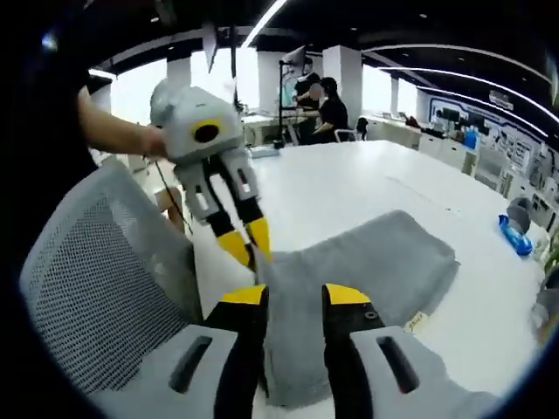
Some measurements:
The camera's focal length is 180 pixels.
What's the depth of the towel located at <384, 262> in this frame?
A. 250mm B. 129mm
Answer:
A. 250mm
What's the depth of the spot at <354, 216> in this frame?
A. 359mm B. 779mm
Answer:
A. 359mm
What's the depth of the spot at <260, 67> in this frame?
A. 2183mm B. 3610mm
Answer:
B. 3610mm
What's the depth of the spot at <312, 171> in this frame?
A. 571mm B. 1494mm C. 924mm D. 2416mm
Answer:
A. 571mm
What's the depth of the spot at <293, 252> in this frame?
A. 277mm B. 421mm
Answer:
A. 277mm
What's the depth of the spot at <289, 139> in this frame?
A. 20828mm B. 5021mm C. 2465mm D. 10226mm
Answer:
C. 2465mm
